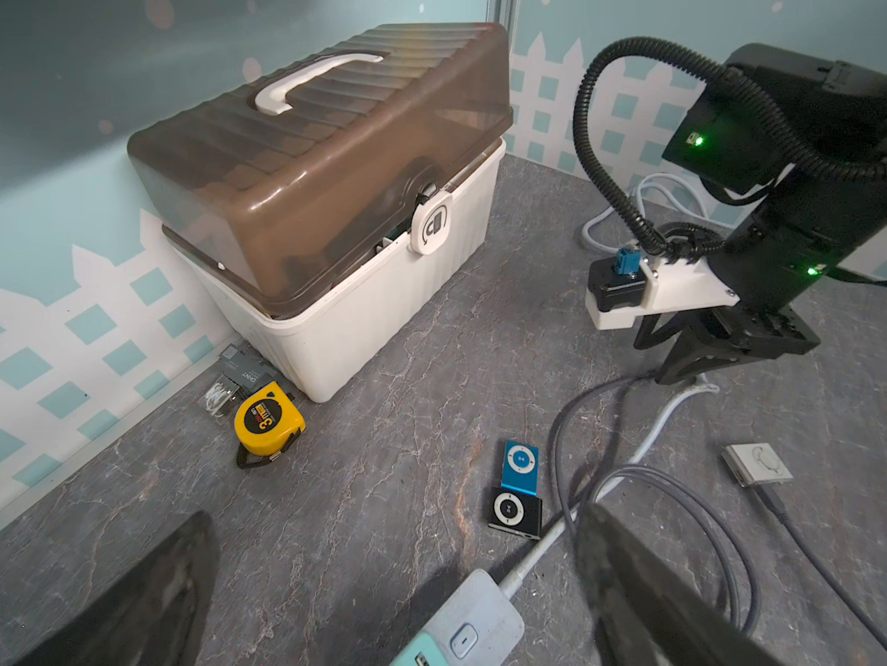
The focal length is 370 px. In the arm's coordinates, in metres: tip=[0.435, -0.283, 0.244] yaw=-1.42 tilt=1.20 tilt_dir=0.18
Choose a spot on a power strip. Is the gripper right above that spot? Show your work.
Power strip: at (470, 627)
Where the gripper would land: (419, 628)
Offset right in the picture ≈ 0.035 m
Offset up in the picture ≈ -0.001 m
Picture right, in the arm's axes = (cos(yaw), sin(yaw)) = (cos(-1.42), sin(-1.42)) = (0.150, -0.989)
Picture up, in the arm's axes = (-sin(yaw), cos(yaw)) = (0.989, 0.150)
Move = offset right × picture right + offset up × picture up = 0.035 × (0.150, -0.989) + (-0.001) × (0.989, 0.150) = (0.004, -0.035) m
Target = tip + move = (0.435, -0.283) + (0.004, -0.035) = (0.439, -0.318) m
Distance to move = √(0.004² + (-0.035)²) = 0.035 m
Lined up (within 0.02 m)? 0.035 ≥ 0.02, so no
